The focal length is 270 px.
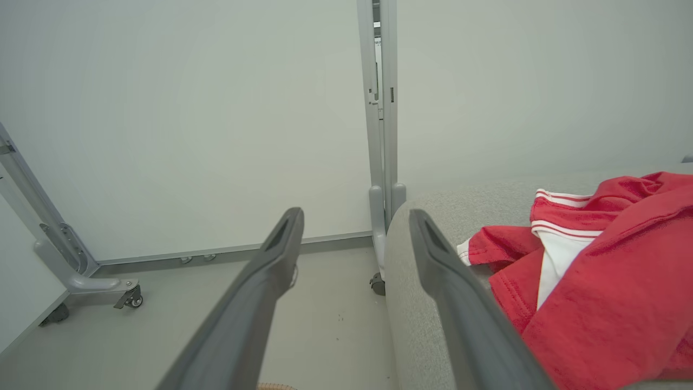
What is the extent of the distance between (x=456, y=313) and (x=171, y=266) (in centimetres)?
108.7

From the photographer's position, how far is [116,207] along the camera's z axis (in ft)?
2.530

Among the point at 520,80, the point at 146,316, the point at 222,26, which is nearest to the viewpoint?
the point at 222,26

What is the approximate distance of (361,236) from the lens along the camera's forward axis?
3.061 ft

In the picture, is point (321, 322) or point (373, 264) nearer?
point (321, 322)

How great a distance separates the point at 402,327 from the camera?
356 mm

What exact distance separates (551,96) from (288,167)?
2.350 feet

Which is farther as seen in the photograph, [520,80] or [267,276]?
[520,80]

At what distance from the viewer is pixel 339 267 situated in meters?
0.821

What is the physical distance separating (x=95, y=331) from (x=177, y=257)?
0.279 m

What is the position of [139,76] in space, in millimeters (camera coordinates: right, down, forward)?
(-488, -278, 613)

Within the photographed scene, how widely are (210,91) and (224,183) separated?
24.6 centimetres

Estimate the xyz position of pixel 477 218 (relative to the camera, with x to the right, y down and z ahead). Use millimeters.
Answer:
(194, 36, 390)

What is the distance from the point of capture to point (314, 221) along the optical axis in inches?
32.40

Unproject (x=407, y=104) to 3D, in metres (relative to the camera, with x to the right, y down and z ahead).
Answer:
(0.156, -0.226, 0.673)

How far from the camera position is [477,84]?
65.5cm

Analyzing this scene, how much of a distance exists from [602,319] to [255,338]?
235 mm

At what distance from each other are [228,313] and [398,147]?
2.300 ft

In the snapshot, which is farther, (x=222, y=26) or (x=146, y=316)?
(x=146, y=316)

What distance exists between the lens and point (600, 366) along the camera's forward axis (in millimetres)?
166

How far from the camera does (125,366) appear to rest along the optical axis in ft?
2.015

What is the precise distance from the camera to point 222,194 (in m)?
0.767

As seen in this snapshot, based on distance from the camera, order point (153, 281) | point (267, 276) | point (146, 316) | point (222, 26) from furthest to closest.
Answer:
point (153, 281) → point (146, 316) → point (222, 26) → point (267, 276)
